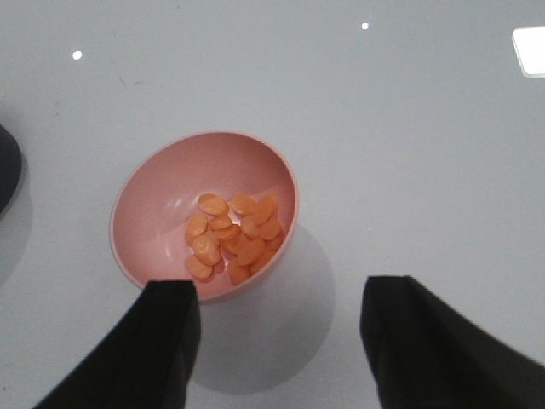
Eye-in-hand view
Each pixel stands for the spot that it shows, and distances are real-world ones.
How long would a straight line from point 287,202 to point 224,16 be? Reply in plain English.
The direct distance between point 287,202 and point 224,16 works out to 30.0 centimeters.
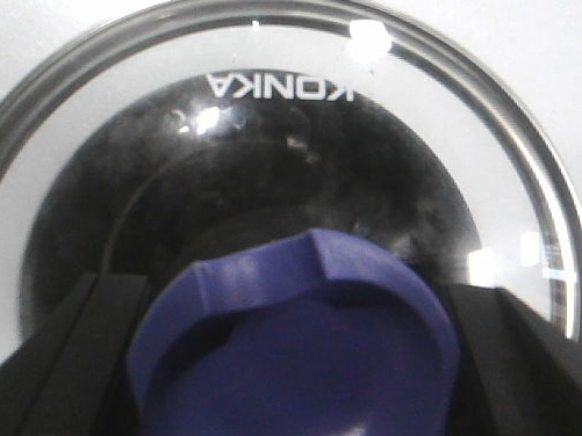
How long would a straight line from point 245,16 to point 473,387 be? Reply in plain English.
The direct distance between point 245,16 and point 473,387 works out to 19.8 centimeters.
